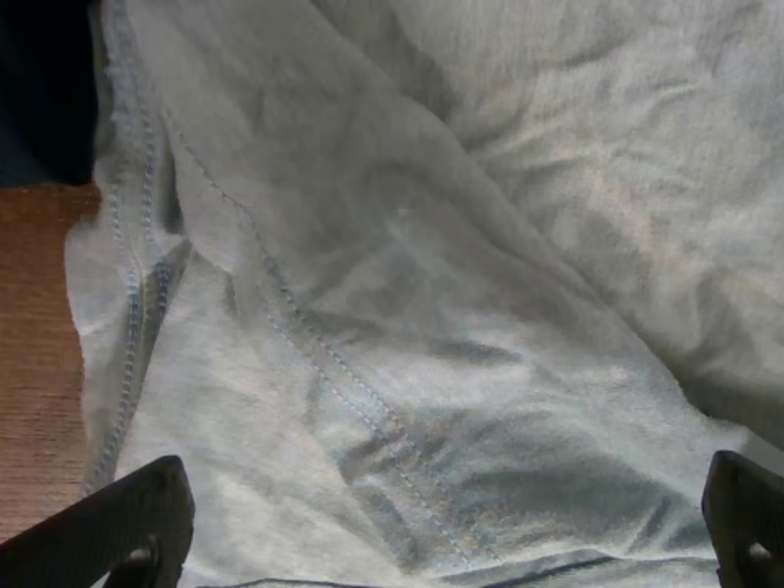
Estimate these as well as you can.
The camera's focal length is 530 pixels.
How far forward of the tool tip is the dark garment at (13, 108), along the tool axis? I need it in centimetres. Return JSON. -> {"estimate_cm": 3.6}
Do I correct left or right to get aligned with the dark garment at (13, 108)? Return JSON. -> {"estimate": "left"}
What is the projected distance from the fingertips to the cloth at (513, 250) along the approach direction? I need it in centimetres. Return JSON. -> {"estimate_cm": 4.1}
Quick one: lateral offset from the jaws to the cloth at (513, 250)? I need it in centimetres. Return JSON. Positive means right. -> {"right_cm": 1.4}
